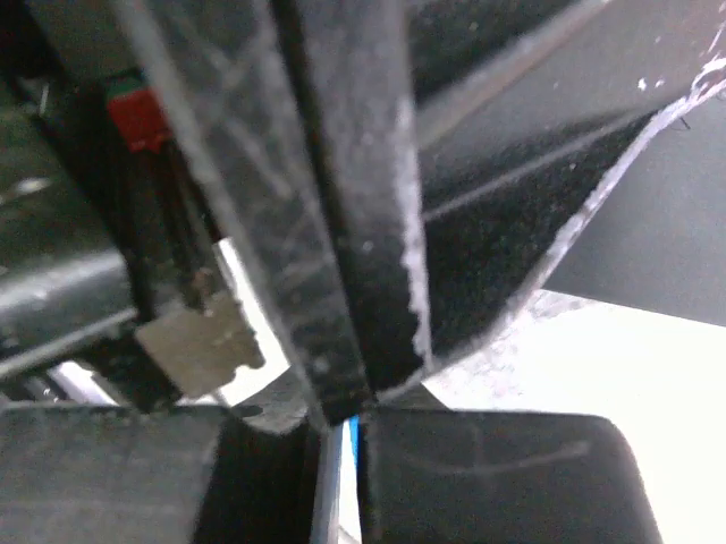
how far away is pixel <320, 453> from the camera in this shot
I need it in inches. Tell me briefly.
From where the picture was taken, pixel <320, 453> is about 3 inches away.
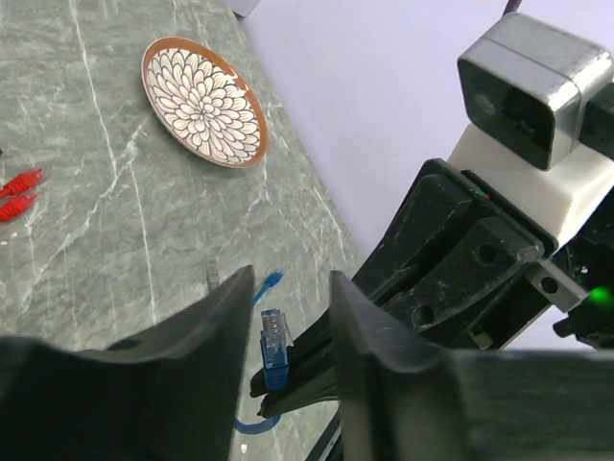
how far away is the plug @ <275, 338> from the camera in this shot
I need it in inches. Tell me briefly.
From where the picture was taken, the plug @ <275, 338> is about 5 inches away.
